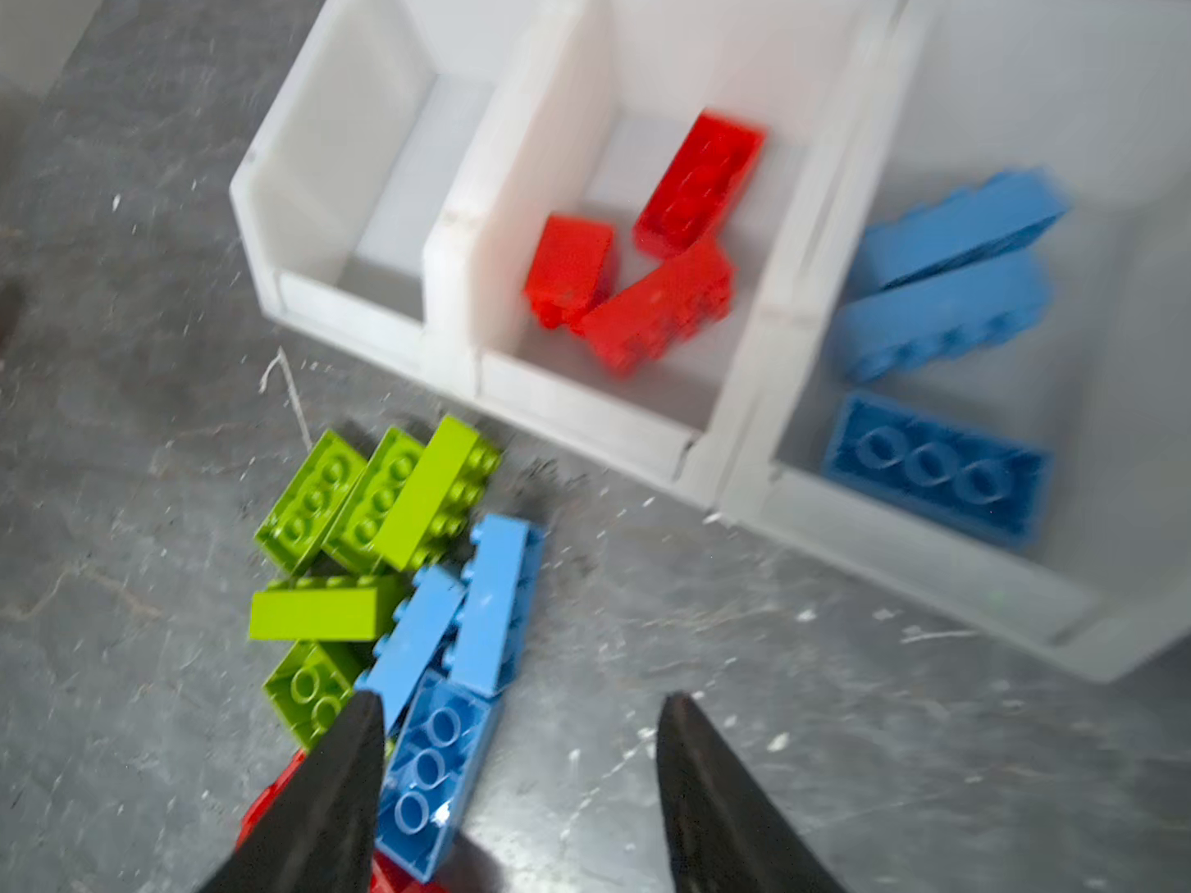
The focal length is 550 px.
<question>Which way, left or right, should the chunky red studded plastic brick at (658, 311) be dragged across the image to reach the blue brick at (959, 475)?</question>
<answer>Right</answer>
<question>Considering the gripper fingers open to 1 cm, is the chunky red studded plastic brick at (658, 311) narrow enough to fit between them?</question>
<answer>No</answer>
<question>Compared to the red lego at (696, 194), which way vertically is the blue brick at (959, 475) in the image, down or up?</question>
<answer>Down</answer>
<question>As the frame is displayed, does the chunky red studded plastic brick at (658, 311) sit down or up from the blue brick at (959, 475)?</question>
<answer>Up</answer>
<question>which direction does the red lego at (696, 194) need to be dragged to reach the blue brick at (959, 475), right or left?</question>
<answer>Right</answer>
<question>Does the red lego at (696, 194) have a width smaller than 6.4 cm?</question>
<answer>Yes</answer>
